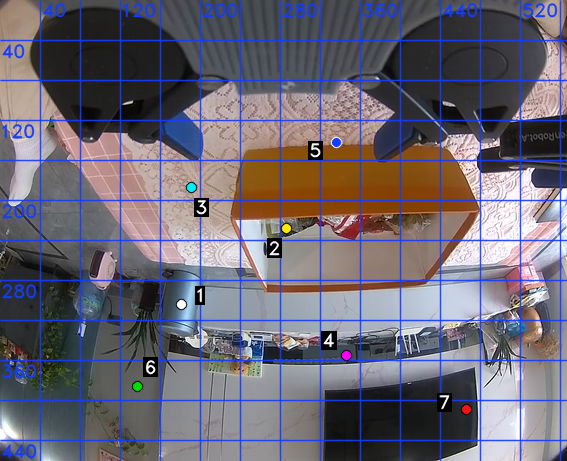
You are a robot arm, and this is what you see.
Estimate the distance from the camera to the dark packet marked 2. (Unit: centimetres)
About 41.1 cm.
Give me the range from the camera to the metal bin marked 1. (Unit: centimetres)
The depth is 150.5 cm.
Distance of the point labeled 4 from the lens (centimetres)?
Roughly 172.5 cm from the viewpoint.
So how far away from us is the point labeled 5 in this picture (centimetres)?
Roughly 33.2 cm.
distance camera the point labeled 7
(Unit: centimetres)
It's 120.9 cm away.
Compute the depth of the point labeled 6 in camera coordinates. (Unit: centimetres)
153.1 cm from the camera.
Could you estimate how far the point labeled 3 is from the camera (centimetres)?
About 41.0 cm.
